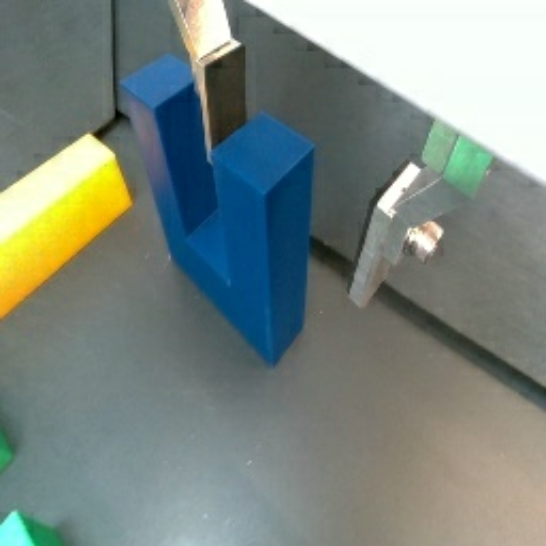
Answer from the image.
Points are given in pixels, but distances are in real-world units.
The Euclidean distance from point x=532, y=466 to point x=139, y=372 measures 21 cm.
The depth of point x=532, y=466 is 17 cm.
From where the picture was taken, point x=30, y=150 is about 28 cm away.
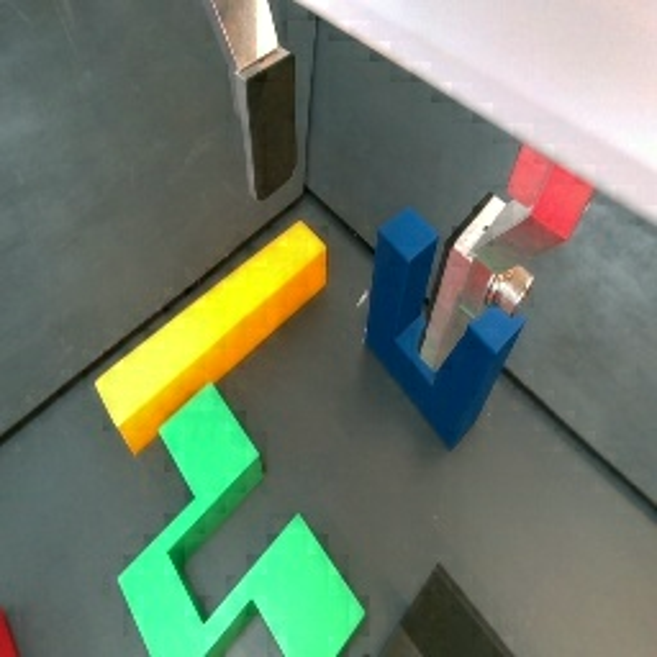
The Euclidean distance from point x=352, y=232 to point x=160, y=319 measures 20 cm.
The depth of point x=42, y=255 is 31 cm.
From where the picture was taken, point x=352, y=232 is about 42 cm away.
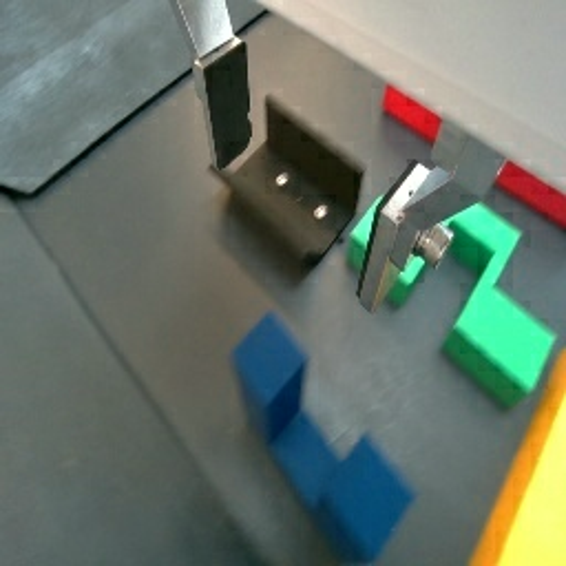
The Euclidean distance from point x=388, y=100 to point x=215, y=211 measures 22 cm.
The depth of point x=326, y=374 is 28 cm.
From where the picture was taken, point x=388, y=100 is about 40 cm away.
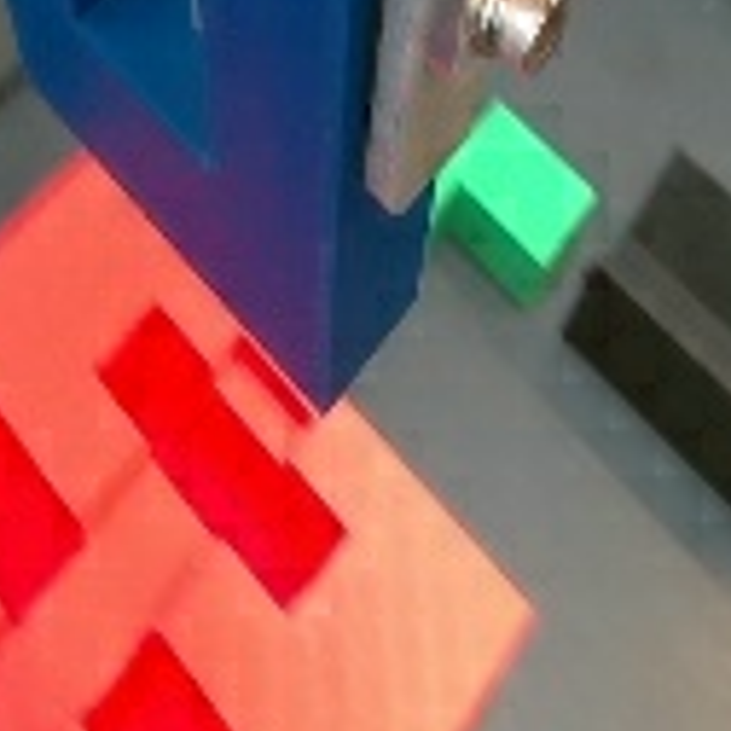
The Euclidean distance from point x=72, y=449 to point x=374, y=559 measures 12 cm.
The depth of point x=426, y=380 is 43 cm.
From where the picture was taken, point x=438, y=8 is about 12 cm away.
